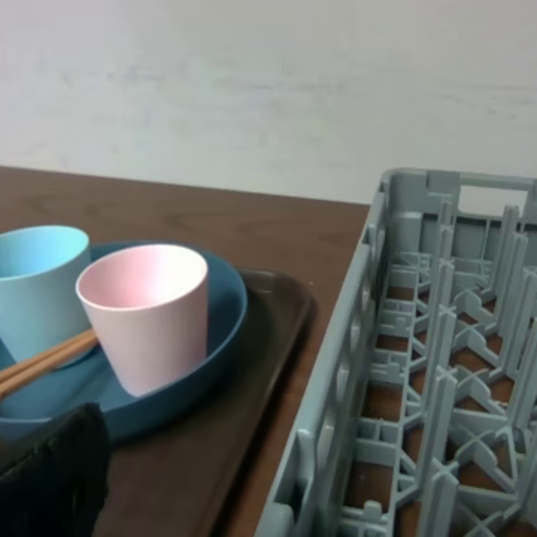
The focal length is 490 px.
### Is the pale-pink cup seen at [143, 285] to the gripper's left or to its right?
Left

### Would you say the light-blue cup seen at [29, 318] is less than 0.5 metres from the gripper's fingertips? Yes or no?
Yes

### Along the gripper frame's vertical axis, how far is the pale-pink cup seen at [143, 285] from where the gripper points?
Down 7.5 centimetres

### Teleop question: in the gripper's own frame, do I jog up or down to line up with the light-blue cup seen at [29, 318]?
Down

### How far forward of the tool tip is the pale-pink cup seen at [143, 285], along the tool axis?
21.7 centimetres

